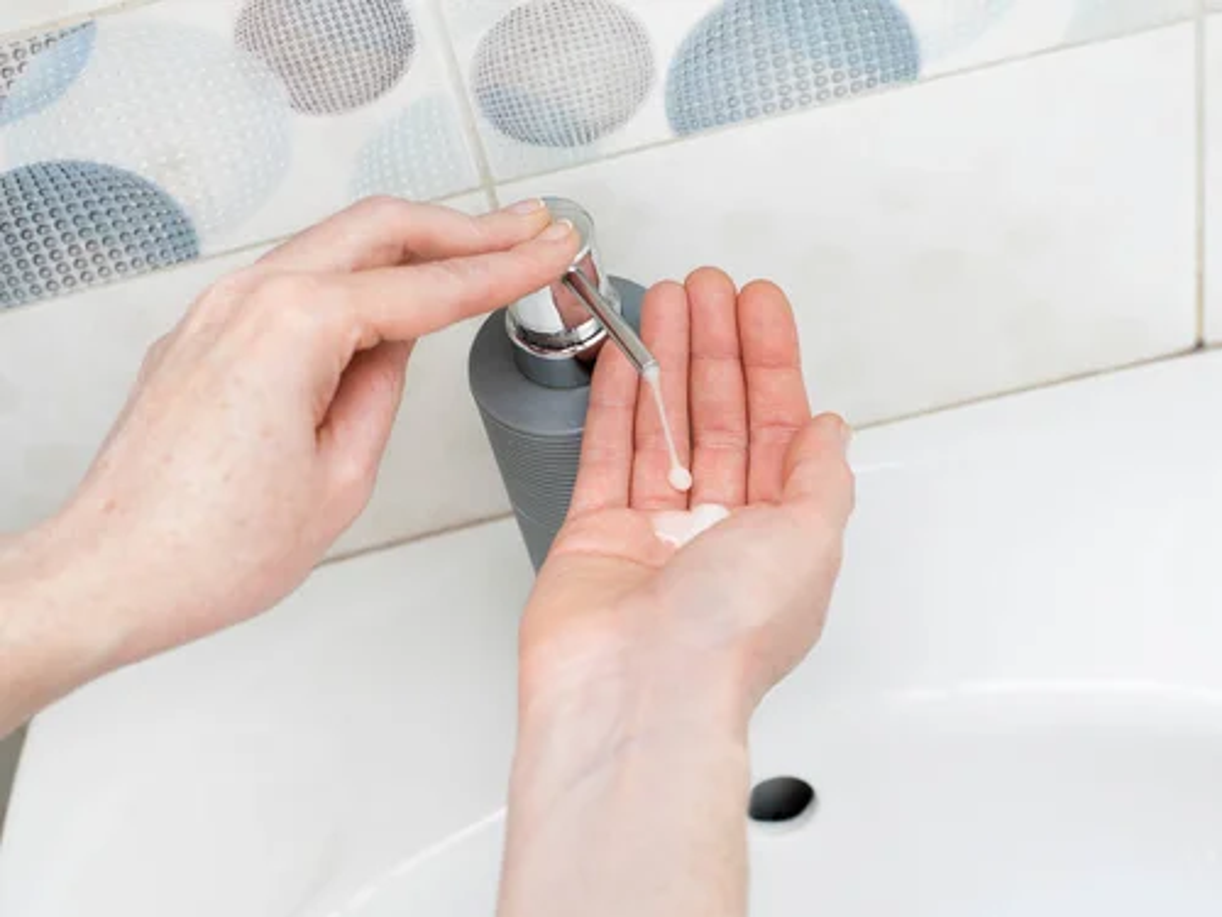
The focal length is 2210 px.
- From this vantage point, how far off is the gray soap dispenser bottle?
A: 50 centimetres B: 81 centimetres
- B: 81 centimetres
